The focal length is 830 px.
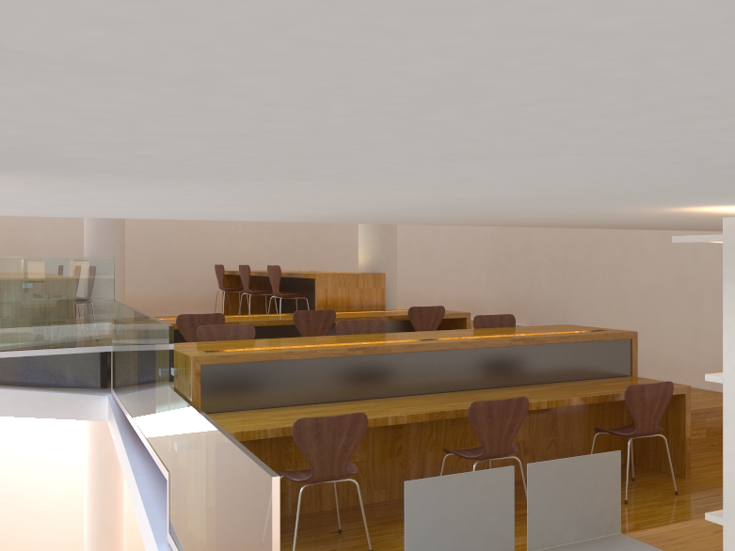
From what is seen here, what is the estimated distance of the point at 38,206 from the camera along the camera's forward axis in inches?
75.8

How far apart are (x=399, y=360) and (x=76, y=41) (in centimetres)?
462

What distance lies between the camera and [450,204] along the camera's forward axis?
1857 mm

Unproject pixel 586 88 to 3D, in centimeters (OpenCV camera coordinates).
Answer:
(16, -14, 60)

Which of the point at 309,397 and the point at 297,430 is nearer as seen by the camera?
the point at 297,430

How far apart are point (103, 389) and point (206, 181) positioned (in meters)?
6.65

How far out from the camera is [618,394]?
16.8 feet

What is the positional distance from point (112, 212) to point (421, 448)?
10.7ft

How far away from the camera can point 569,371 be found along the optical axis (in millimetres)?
5623

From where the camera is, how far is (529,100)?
25.4 inches

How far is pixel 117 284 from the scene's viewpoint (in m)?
9.10

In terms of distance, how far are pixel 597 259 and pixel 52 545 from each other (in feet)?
24.8

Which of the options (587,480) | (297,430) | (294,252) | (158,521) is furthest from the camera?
(294,252)

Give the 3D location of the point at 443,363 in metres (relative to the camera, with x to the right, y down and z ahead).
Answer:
(0.47, 0.55, 5.18)

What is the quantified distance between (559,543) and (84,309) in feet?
17.0

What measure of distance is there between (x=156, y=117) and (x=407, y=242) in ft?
36.2

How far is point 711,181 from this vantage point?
4.32 feet

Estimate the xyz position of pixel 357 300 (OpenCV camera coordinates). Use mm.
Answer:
(-103, 250, 8410)

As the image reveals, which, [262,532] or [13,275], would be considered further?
[13,275]

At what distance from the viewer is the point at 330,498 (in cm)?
480

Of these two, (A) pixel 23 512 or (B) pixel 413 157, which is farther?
(A) pixel 23 512

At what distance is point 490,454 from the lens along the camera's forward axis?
441 cm

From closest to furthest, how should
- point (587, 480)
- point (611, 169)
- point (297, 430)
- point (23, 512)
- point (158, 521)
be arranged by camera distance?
point (611, 169) → point (587, 480) → point (297, 430) → point (158, 521) → point (23, 512)
